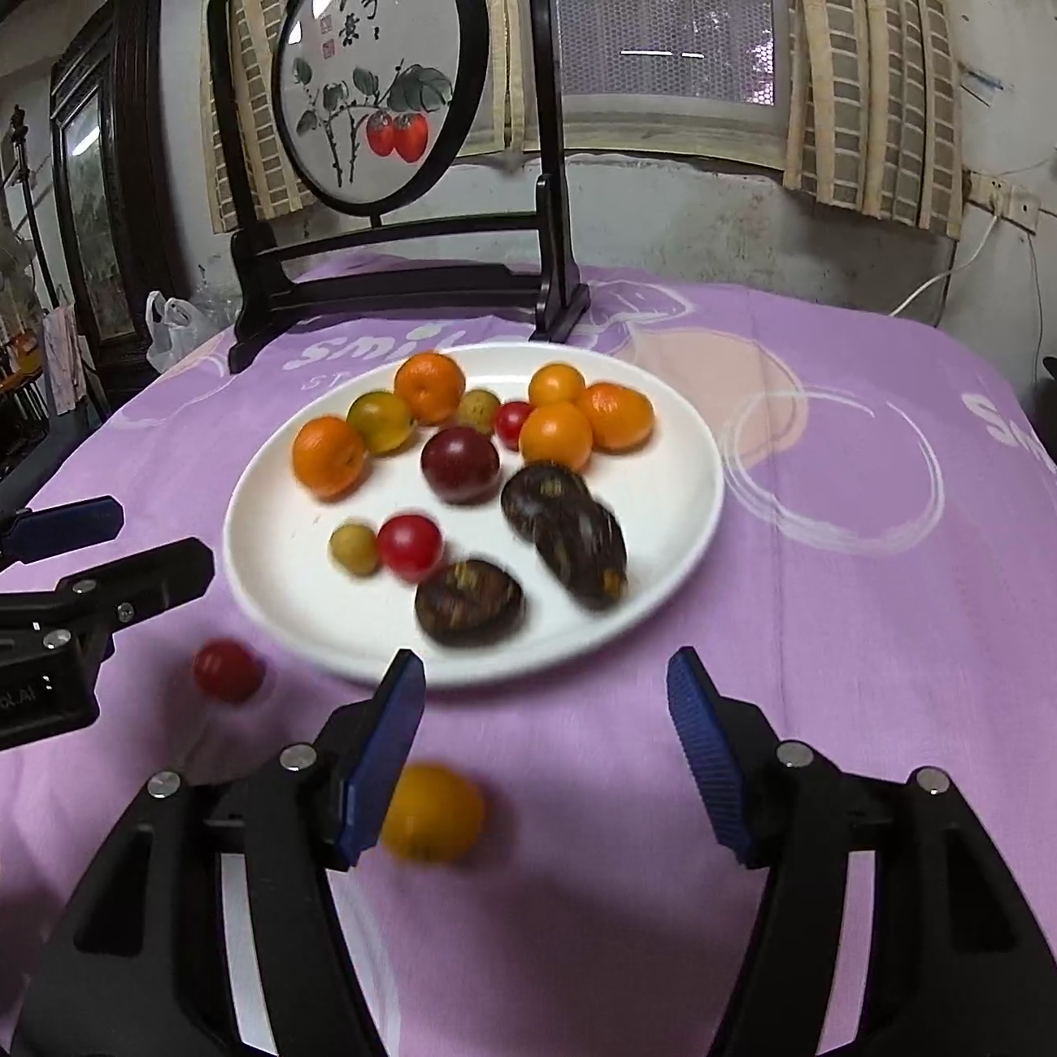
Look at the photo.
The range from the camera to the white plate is eight inches.
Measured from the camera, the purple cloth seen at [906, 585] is eight inches away.
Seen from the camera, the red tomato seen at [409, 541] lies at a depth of eight inches.
